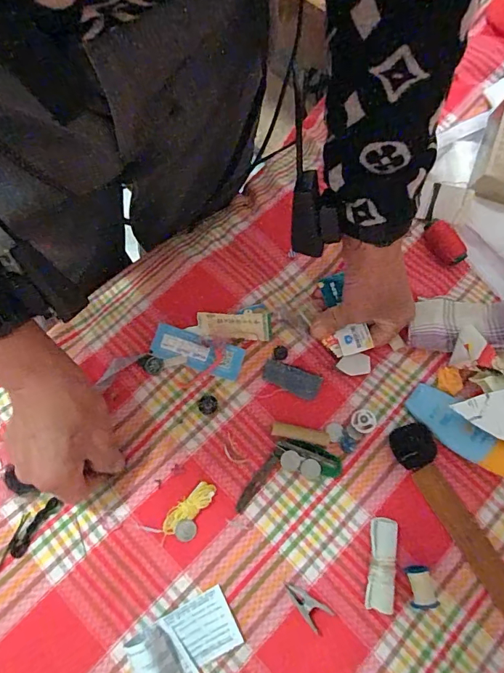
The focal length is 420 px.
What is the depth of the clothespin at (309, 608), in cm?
35.3
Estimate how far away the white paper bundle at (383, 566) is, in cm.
36.2
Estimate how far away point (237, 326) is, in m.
0.422
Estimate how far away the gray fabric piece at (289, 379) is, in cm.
42.5
